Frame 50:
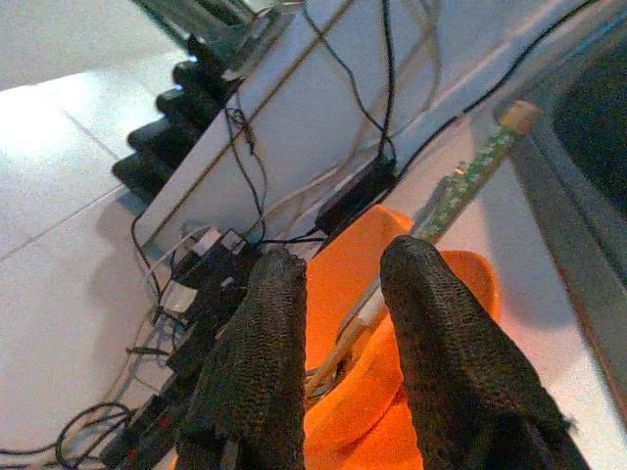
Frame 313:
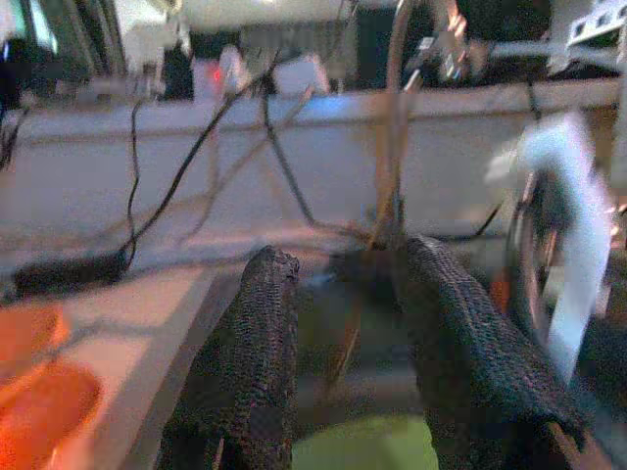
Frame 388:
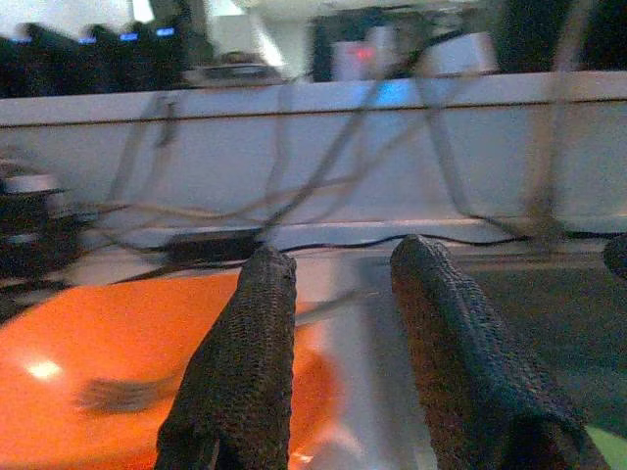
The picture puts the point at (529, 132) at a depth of 0.514 meters.
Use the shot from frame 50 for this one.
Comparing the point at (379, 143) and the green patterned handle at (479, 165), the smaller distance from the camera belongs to the green patterned handle at (479, 165).
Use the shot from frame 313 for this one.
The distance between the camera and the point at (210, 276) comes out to 0.535 meters.
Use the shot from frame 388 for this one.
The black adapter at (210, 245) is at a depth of 0.522 meters.
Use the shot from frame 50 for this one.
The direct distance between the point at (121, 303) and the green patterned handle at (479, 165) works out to 0.677 meters.
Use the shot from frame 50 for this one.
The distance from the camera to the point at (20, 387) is 0.523 meters.
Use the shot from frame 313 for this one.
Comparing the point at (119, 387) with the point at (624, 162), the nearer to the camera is the point at (119, 387).
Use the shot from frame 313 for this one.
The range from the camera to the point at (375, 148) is 0.556 meters.
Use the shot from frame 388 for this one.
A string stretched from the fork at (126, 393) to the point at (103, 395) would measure 0.014 meters.
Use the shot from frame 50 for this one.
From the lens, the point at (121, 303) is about 0.672 meters away.
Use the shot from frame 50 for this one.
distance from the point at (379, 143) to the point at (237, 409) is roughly 0.453 meters
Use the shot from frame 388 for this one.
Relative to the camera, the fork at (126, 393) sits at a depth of 0.246 meters.
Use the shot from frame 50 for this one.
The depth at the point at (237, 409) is 0.057 meters.
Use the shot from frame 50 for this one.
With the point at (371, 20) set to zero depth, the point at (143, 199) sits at 0.290 meters.
